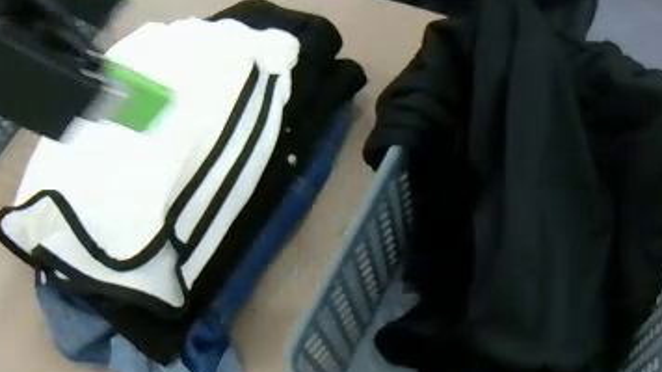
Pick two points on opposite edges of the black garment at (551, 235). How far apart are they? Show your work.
Actual span ≈ 23.7 cm
Opposite edges: (373, 133), (655, 295)
Span in pixels = √((655 - 373)² + (295 - 133)²) = 325 px
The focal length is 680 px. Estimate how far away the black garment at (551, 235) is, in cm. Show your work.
Distance = focal length × actual span / span in pixels = 680 × 23.7 / 325 = 49.6 cm
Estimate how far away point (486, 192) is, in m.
0.456
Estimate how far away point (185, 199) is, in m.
0.489
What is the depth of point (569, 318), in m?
0.439
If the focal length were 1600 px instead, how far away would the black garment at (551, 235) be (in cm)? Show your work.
Distance = focal length × actual span / span in pixels = 1600 × 23.7 / 325 = 116.7 cm
